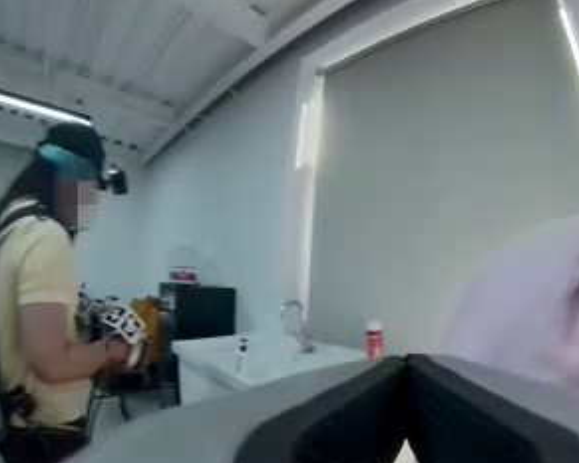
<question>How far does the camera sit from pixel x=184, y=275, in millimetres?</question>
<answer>I'd say 2441 millimetres.</answer>
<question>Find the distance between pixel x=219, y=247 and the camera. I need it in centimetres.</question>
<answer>I'd estimate 245.2 centimetres.</answer>
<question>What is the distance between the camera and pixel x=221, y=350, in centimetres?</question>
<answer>It's 154.7 centimetres away.</answer>
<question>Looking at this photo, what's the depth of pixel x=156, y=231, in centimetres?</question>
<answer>Its depth is about 403.1 centimetres.</answer>
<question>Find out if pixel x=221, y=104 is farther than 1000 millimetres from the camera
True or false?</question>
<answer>true</answer>
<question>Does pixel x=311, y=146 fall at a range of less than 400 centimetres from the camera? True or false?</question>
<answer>true</answer>
